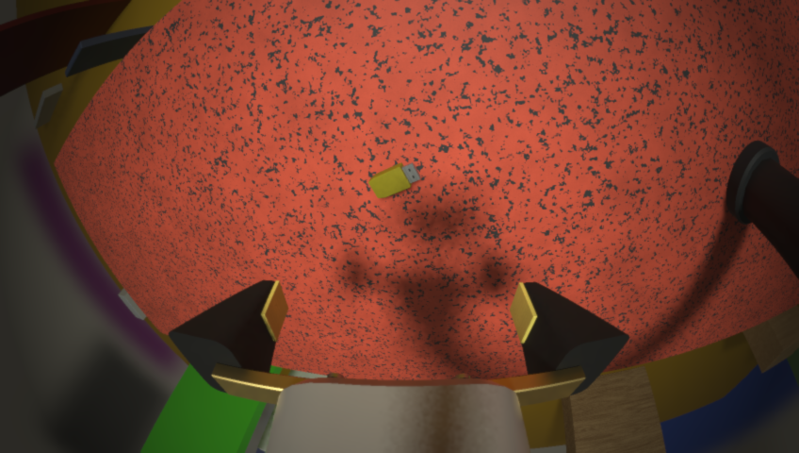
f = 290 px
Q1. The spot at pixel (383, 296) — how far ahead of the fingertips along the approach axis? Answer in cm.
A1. Looks like 13.8 centimeters.

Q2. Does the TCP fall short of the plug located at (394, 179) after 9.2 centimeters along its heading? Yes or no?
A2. Yes

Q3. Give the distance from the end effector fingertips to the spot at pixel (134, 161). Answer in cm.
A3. Something like 40.6 centimeters.

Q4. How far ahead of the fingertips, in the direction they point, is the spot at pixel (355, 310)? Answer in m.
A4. 0.145 meters more.

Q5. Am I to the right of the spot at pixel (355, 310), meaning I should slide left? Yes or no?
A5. Yes

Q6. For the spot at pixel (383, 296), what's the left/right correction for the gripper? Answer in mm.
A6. 18 millimeters to the left, more or less.

